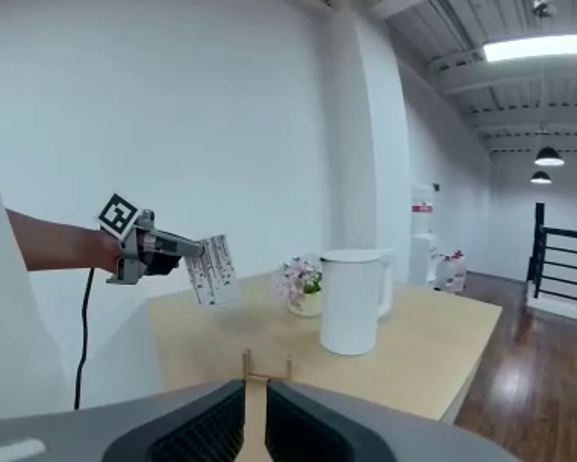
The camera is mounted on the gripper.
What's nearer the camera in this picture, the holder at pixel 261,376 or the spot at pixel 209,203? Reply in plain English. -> Between the holder at pixel 261,376 and the spot at pixel 209,203, the one that comes first in depth is the holder at pixel 261,376.
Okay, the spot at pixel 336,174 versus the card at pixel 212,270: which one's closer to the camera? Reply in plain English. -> Out of the spot at pixel 336,174 and the card at pixel 212,270, closest to the camera is the card at pixel 212,270.
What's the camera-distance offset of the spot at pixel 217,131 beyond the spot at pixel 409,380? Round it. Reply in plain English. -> The depth of the spot at pixel 217,131 exceeds that of the spot at pixel 409,380 by 70 centimetres.
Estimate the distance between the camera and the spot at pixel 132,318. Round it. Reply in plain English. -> Measured from the camera, the spot at pixel 132,318 is 83 centimetres away.
